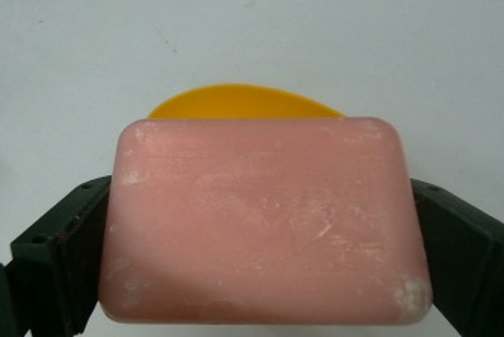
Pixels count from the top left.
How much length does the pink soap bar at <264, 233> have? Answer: 7.0 cm.
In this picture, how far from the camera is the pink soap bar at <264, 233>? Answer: 7.2 cm.
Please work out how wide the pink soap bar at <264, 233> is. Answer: 4.7 cm.
